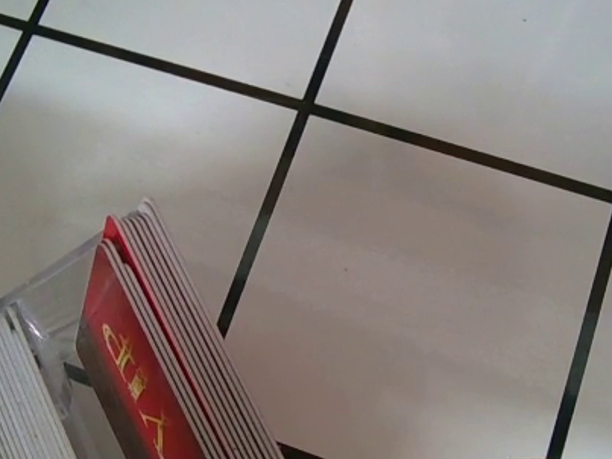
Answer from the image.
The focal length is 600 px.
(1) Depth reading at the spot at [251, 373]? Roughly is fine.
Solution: roughly 171 millimeters
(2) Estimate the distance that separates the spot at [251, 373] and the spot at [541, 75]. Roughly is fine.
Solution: roughly 127 millimeters
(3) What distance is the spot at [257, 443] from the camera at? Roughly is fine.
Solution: roughly 92 millimeters
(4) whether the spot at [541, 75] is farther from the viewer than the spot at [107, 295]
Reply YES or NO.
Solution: YES
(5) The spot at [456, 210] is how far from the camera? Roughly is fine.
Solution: roughly 177 millimeters
